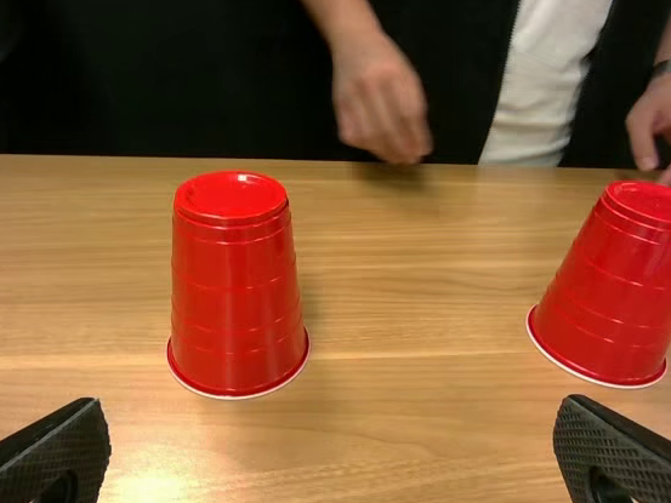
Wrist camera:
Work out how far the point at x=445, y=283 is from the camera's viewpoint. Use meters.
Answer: ~0.403m
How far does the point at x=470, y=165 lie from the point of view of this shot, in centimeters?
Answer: ~64.6cm
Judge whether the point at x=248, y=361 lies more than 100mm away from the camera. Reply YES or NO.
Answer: YES
